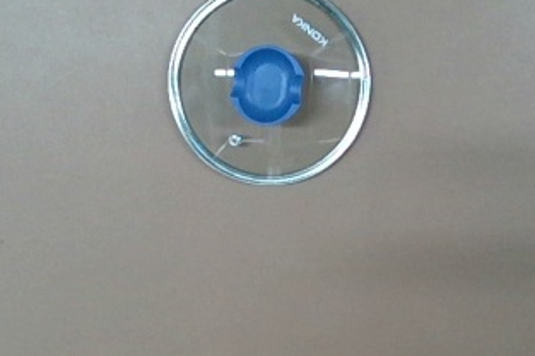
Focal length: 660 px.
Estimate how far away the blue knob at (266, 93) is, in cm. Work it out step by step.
True size ≈ 5.9 cm
Endpoints: (264, 124), (270, 47)
Size in pixels = √((270 − 264)² + (124 − 47)²) = 77 px
Distance from the camera = focal length × true size / size in pixels = 660 × 5.9 / 77 = 50.6 cm
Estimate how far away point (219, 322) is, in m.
0.612
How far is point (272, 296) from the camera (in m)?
0.607
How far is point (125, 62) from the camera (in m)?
0.569
